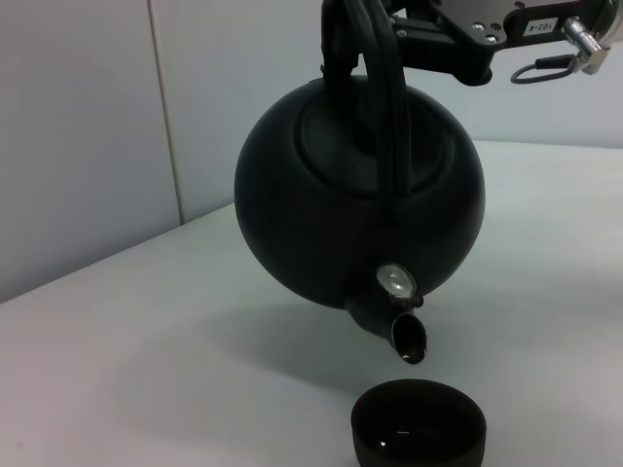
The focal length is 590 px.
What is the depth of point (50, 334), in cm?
37.5
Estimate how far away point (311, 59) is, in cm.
66.9
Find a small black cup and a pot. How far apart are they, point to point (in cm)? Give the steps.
Small black cup: at (419, 424), depth ≈ 24.0 cm
Pot: at (361, 205), depth ≈ 23.4 cm
Offset across the image ≈ 9.1 cm
Depth offset = 24.0 − 23.4 = 0.6 cm
Straight-line distance = √(offset across the image² + depth offset²) = √(9.1² + 0.6²) = 9.1 cm
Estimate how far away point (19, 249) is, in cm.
43.9
